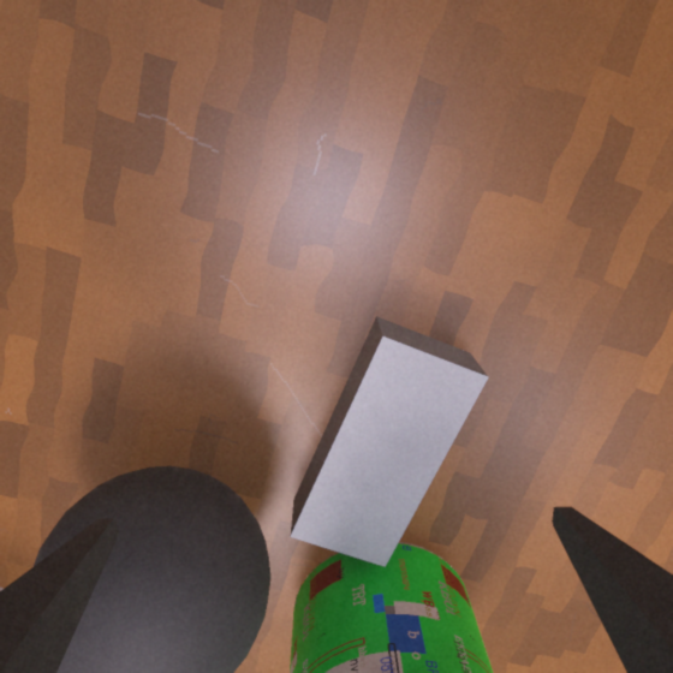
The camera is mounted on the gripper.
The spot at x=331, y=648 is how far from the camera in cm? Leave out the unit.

15.1

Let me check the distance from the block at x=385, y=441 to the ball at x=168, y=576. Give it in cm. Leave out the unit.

6.8

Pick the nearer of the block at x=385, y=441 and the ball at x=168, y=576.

ball

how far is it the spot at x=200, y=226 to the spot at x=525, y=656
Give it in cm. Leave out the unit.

20.9

